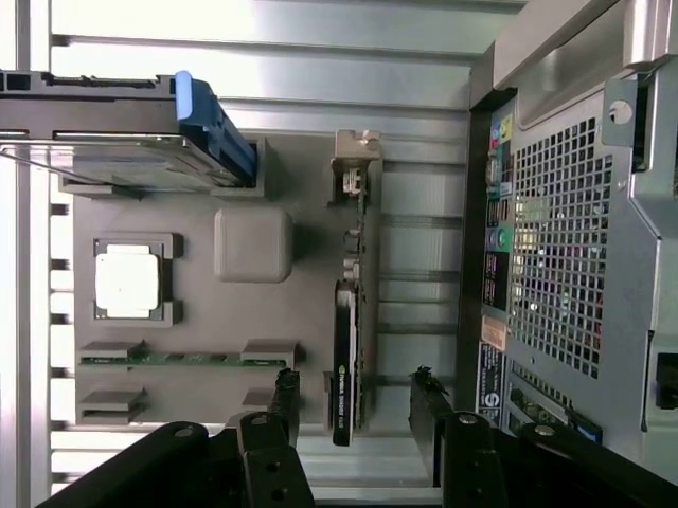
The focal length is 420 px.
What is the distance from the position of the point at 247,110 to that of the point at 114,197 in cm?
10.9

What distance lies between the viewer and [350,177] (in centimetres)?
22.4

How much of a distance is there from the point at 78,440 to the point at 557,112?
381 mm

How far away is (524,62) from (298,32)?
6.39 inches

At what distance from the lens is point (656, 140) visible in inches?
6.04

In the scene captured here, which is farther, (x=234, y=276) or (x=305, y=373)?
(x=305, y=373)

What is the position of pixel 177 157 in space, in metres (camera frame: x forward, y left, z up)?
(0.173, 0.067, 0.042)

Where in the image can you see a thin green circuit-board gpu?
(349, 361)

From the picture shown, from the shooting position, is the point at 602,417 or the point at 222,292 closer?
the point at 602,417

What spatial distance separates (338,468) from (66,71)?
0.354 metres

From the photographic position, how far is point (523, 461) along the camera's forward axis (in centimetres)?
9.1

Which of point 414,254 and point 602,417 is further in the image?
point 414,254

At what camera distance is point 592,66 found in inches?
7.12

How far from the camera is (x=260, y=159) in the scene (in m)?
0.256

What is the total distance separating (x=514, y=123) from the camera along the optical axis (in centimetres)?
25.2

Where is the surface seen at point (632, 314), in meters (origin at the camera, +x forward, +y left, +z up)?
(0.149, -0.107, -0.020)

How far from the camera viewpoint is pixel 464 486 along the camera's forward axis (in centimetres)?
7.6

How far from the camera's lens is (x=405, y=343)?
1.020 ft
